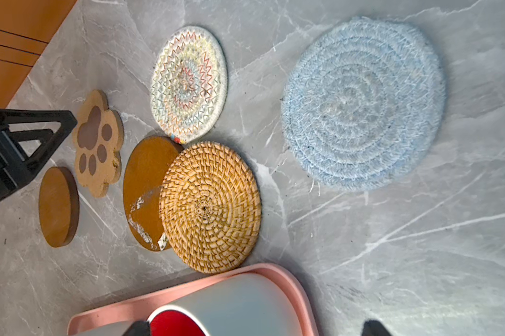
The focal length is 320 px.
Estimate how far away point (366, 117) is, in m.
0.208
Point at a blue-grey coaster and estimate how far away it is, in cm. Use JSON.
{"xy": [361, 102], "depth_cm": 20.9}
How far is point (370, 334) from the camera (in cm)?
8.7
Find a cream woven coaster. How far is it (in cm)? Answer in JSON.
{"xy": [188, 84], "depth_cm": 30.5}
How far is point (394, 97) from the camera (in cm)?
19.8
